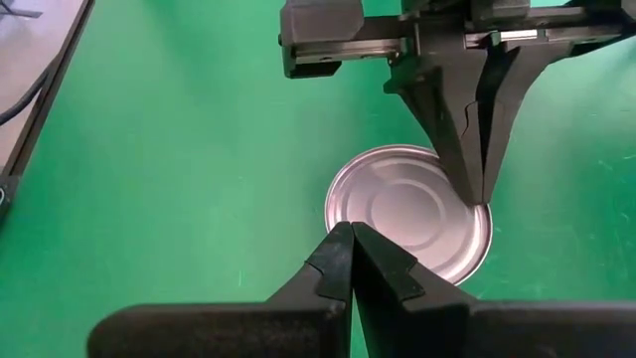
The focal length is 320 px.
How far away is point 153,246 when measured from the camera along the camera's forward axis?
0.21 m

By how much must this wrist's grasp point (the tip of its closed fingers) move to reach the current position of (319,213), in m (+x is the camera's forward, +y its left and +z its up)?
(0.104, 0.013, -0.004)

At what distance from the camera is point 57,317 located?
0.618 feet

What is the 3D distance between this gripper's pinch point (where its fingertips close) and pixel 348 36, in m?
0.08

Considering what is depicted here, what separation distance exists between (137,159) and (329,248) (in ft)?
0.72

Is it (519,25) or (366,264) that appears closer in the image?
(366,264)

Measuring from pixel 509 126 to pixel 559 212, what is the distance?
83mm

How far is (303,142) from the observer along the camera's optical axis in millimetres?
244

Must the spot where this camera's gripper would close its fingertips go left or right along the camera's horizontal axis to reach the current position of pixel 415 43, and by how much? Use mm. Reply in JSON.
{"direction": "right", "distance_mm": 32}

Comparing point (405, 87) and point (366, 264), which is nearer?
point (366, 264)

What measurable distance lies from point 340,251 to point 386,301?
0.061 ft

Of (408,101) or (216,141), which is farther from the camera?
(216,141)

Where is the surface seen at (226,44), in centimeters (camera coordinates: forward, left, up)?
(31.2, 9.5, 13.1)

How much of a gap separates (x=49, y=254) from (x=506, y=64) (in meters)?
0.29

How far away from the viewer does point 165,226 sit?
0.704 feet

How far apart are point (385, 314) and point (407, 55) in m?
0.13

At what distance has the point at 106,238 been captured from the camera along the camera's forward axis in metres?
0.21

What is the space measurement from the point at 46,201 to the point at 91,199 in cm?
3.5

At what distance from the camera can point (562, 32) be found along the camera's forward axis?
0.514 ft

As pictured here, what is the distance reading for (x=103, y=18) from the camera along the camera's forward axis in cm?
34.9

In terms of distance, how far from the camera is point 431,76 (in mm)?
154

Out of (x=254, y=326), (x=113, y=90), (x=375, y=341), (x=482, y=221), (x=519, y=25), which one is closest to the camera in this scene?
(x=254, y=326)

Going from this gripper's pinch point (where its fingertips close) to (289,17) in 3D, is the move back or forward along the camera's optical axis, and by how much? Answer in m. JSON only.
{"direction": "forward", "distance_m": 0.021}

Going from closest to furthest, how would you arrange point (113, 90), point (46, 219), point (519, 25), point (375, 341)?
point (375, 341)
point (519, 25)
point (46, 219)
point (113, 90)

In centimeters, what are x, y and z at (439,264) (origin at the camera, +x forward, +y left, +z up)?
(16.9, -6.1, -4.5)

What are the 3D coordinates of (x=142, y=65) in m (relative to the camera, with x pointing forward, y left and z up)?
(0.304, 0.172, 0.108)

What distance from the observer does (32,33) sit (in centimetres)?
34.4
